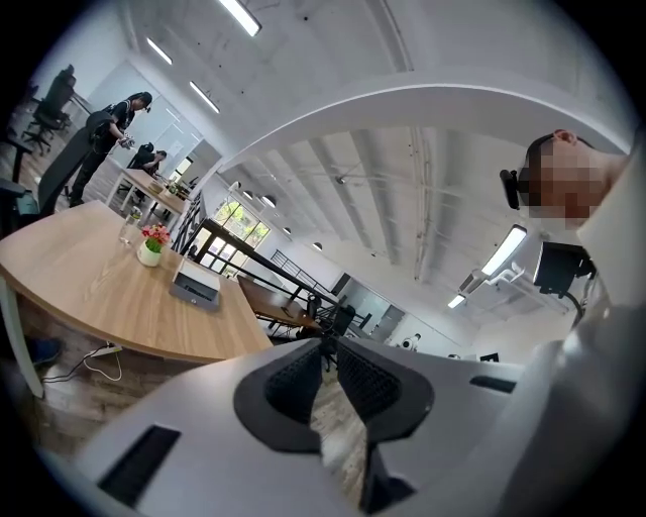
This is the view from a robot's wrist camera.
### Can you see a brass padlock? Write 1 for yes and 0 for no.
0

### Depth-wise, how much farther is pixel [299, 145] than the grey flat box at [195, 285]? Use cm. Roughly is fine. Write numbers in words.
Two hundred eighty-seven centimetres

